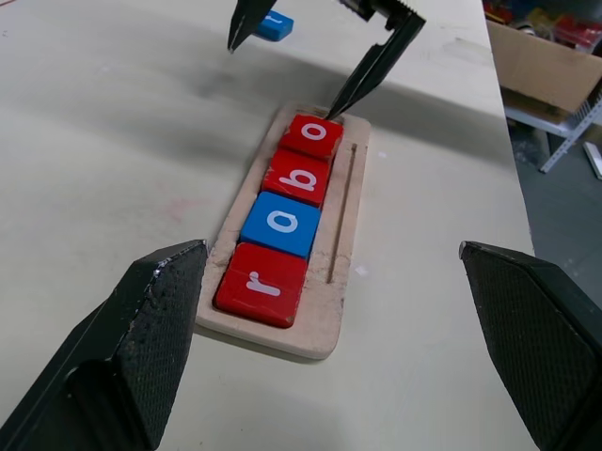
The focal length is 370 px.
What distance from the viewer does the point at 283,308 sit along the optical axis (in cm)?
14.7

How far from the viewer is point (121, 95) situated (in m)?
0.23

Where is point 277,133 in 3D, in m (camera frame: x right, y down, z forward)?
(-0.014, -0.058, 0.230)

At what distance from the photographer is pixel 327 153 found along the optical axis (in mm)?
210

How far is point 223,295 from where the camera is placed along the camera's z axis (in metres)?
0.14

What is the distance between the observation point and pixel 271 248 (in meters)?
0.17

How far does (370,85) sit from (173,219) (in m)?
0.13

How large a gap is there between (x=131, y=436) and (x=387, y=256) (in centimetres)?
14.6

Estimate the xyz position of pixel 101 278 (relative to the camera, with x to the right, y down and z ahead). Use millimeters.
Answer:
(-81, 21, 151)

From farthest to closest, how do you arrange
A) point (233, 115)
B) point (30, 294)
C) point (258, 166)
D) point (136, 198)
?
point (233, 115) > point (258, 166) > point (136, 198) > point (30, 294)

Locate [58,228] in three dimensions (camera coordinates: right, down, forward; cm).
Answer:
(-10.6, 0.1, 16.1)

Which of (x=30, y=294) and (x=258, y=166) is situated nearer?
(x=30, y=294)

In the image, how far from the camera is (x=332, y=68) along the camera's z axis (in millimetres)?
310

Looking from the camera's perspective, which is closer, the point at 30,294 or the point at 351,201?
the point at 30,294

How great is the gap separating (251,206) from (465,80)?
283 millimetres

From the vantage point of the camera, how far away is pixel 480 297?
0.310ft

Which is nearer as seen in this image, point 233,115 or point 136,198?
point 136,198

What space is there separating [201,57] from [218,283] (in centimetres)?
19.8

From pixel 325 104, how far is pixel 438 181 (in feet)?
0.32

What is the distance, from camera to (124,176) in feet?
0.61

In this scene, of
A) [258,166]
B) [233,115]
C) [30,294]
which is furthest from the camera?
[233,115]

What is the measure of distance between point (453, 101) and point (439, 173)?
111mm

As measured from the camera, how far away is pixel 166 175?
0.633 ft
